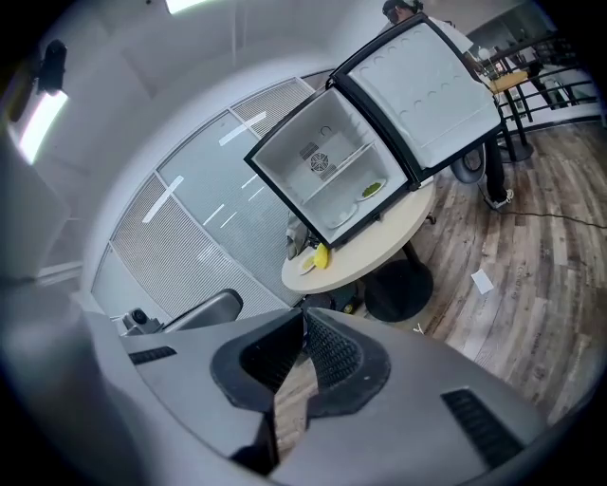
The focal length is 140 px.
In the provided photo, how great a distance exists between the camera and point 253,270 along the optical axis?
1.477m

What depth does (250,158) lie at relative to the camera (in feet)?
1.456

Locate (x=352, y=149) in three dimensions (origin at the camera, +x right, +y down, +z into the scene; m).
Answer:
(0.222, -0.420, 0.586)

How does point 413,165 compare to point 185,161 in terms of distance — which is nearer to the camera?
point 413,165

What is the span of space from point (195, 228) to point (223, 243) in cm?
34.6

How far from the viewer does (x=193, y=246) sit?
130.8cm

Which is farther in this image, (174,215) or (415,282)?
(174,215)

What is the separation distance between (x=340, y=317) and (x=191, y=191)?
1803 mm

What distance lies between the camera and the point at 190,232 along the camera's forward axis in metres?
1.286

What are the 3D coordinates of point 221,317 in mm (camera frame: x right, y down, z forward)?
(-73, 69, 107)

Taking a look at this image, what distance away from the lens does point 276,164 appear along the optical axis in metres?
0.588

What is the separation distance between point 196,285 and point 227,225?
76.3cm

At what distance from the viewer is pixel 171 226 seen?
1228mm

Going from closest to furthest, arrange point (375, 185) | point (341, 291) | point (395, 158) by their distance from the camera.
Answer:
point (395, 158) < point (375, 185) < point (341, 291)

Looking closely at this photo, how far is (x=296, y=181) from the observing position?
660mm

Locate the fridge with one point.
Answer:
(341, 172)

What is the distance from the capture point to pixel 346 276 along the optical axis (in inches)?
15.71

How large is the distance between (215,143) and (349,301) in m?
2.102
